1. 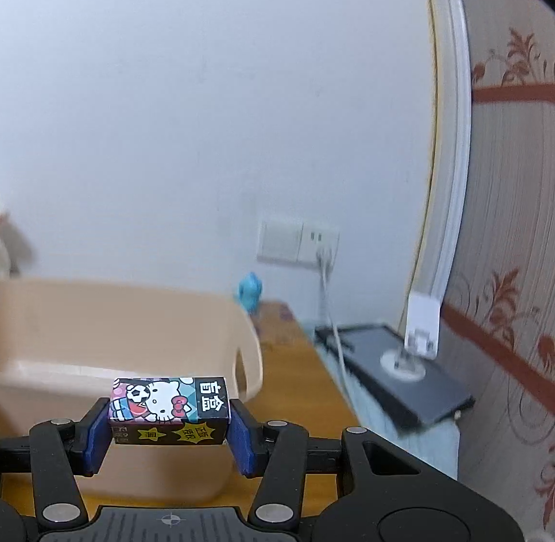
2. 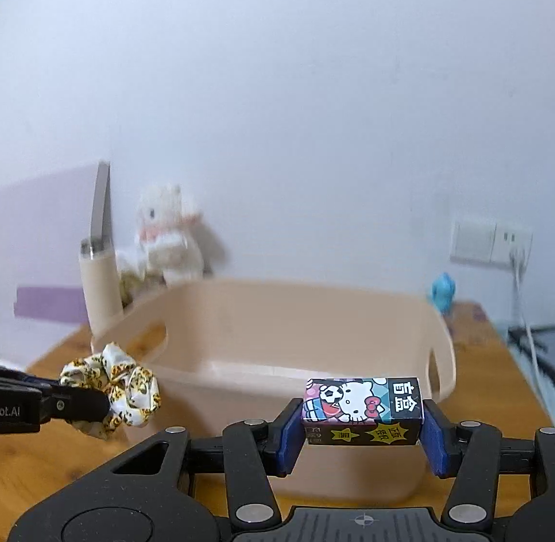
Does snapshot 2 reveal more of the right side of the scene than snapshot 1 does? no
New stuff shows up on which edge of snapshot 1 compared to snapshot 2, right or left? right
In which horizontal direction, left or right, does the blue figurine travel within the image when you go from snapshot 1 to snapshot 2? right
